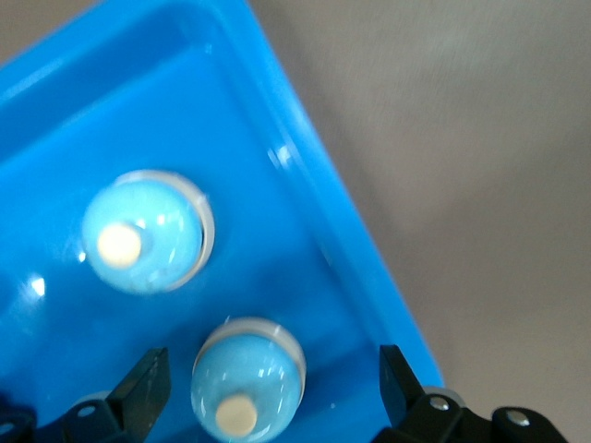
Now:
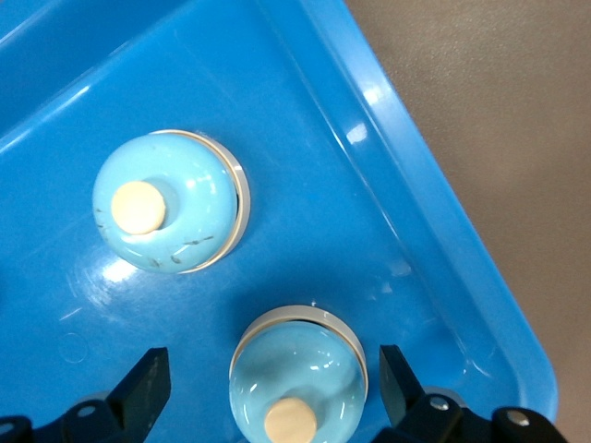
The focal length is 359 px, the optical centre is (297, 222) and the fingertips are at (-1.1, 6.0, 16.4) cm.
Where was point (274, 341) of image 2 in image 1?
[229, 350]
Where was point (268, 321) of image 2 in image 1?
[225, 331]
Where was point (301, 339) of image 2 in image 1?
[250, 348]
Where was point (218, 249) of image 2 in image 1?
[185, 274]
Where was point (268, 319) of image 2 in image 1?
[225, 330]
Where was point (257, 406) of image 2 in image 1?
[212, 402]
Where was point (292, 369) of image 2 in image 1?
[241, 373]
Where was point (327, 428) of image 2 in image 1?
[266, 419]
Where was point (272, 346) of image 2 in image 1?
[227, 353]
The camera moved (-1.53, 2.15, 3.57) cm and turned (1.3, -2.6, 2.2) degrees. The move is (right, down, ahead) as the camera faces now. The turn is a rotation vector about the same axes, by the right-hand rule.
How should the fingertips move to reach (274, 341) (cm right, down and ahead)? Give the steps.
Match in image 1: (229, 350)
Lens distortion: small
Corrected for the turn = (229, 350) rotated by (-1.3, 2.6, -2.2) degrees = (250, 361)
Parallax in x = 250 - 274 = -24 px
Pixels from centre = 250 - 297 = -47 px
Depth = (focal length * move right - pixels from centre * move ahead) / parallax = (359 * (-1.53) - (-47) * 3.57) / (-24) = (-549.27 - (-167.79)) / (-24) = -381.48 / (-24) = 15.9 cm
Right of the camera = (x - centre x) * depth / focal length = (274 - 297) * 15.9 / 359 = -1.0 cm
Down from the camera = (y - centre y) * depth / focal length = (341 - 222) * 15.9 / 359 = 5.3 cm
Offset = (right, down, depth) - fingertips = (-1.0, 5.3, 15.9) - (-1.1, 6.0, 16.4) = (0.1, -0.7, -0.5) cm
Would the fingertips close on that exact spot? yes
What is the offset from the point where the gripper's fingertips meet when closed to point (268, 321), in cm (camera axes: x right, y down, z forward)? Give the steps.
Match in image 1: (225, 331)
Lens distortion: small
Corrected for the turn = (225, 331) rotated by (-1.3, 2.6, -2.2) degrees = (246, 341)
Parallax in x = 246 - 268 = -22 px
Pixels from centre = 246 - 297 = -51 px
Depth = (focal length * move right - pixels from centre * move ahead) / parallax = (359 * (-1.53) - (-51) * 3.57) / (-22) = (-549.27 - (-182.07)) / (-22) = -367.2 / (-22) = 16.7 cm
Right of the camera = (x - centre x) * depth / focal length = (268 - 297) * 16.7 / 359 = -1.3 cm
Down from the camera = (y - centre y) * depth / focal length = (321 - 222) * 16.7 / 359 = 4.6 cm
Offset = (right, down, depth) - fingertips = (-1.3, 4.6, 16.7) - (-1.1, 6.0, 16.4) = (-0.2, -1.4, 0.3) cm
Would the fingertips close on that exact spot? maybe
